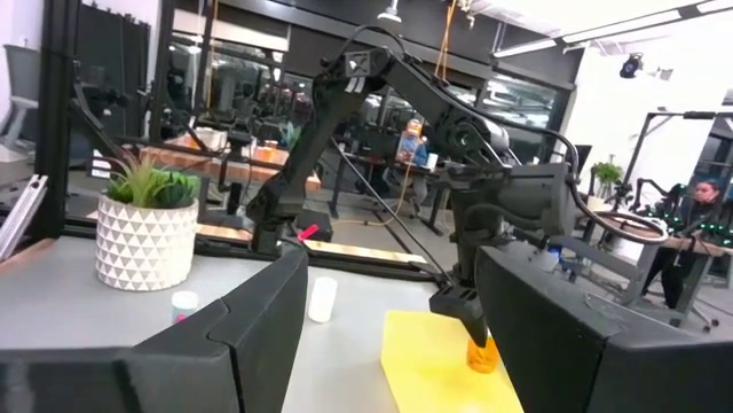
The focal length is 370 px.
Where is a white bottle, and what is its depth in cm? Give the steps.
Position in the image: (324, 286)
Edges: (317, 321), (328, 277)
Size in the image = √((328 − 317)² + (321 − 277)²) = 45 px
True size ≈ 6.5 cm
Distance = focal length × true size / size in the image = 370 × 6.5 / 45 = 53.4 cm
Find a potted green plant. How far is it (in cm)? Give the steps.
Position in the image: (149, 205)
Edges: (139, 290), (153, 162)
Size in the image = √((153 − 139)² + (290 − 162)²) = 129 px
True size ≈ 18.1 cm
Distance = focal length × true size / size in the image = 370 × 18.1 / 129 = 51.9 cm
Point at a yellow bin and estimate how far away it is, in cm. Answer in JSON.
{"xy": [436, 384], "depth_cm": 46.8}
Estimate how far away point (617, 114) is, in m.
4.70
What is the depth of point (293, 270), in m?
0.09
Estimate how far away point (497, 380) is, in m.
0.50
